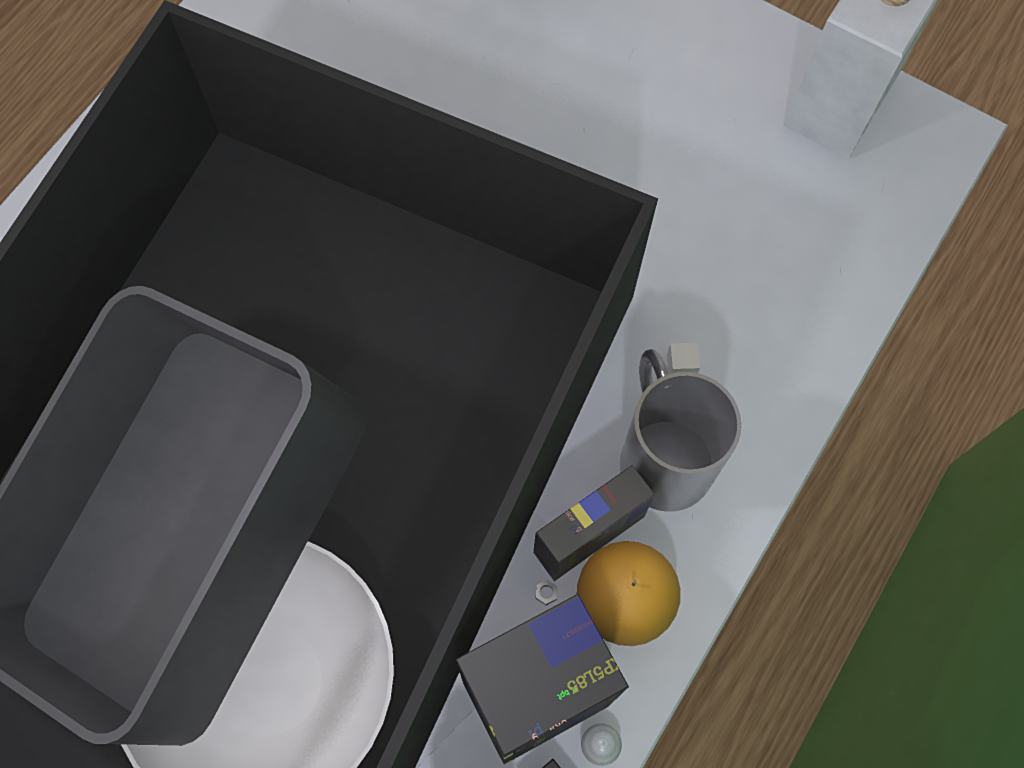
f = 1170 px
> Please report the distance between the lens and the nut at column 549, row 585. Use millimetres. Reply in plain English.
The distance from the camera to the nut at column 549, row 585 comes out to 890 millimeters.
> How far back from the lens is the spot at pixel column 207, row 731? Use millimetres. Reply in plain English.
The distance from the camera to the spot at pixel column 207, row 731 comes out to 853 millimeters.
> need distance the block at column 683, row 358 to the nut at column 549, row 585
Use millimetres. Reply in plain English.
The actual distance between the block at column 683, row 358 and the nut at column 549, row 585 is close to 212 millimeters.
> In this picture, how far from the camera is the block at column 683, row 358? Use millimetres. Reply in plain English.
In camera coordinates, the block at column 683, row 358 has a depth of 941 millimeters.
